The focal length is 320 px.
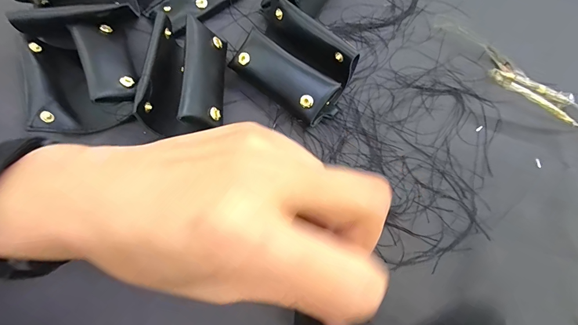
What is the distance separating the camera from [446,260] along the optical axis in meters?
0.226

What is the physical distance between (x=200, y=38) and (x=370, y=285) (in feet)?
0.747

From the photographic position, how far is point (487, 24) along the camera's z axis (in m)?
0.305

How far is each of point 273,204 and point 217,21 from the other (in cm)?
26.0

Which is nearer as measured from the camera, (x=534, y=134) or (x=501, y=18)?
(x=534, y=134)

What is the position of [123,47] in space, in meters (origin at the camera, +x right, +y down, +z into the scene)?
(-0.139, -0.097, 0.272)

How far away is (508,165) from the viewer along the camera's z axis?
253mm

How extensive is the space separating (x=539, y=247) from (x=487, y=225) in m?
0.037

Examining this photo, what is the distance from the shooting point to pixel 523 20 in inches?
12.18

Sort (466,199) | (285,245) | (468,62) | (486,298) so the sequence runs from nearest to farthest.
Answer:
(285,245)
(486,298)
(466,199)
(468,62)

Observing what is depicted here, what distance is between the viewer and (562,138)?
0.852ft

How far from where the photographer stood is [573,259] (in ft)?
0.743

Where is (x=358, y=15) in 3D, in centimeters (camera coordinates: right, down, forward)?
(6.6, -13.9, 30.8)

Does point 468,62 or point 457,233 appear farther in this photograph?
point 468,62

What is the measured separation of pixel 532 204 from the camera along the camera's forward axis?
0.790 ft

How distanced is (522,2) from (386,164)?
0.750 feet

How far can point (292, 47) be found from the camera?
27.7 centimetres

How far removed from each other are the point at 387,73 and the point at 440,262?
159 millimetres

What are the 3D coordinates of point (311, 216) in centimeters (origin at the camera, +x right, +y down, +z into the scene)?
(0.7, 1.7, 10.1)

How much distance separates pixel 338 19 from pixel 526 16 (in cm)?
18.2

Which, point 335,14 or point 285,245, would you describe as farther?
point 335,14

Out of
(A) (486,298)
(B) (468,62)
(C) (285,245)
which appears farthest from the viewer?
(B) (468,62)

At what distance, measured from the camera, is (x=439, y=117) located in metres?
0.268
